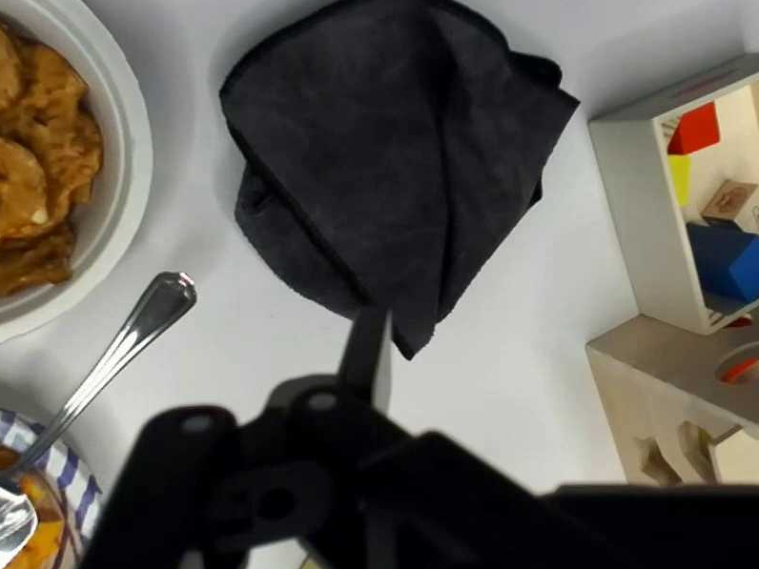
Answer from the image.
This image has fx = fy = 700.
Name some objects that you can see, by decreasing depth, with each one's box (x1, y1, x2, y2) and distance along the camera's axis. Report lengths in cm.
1. yellow wooden block: [667, 154, 691, 207], 41.5 cm
2. red wooden block: [667, 102, 720, 154], 41.3 cm

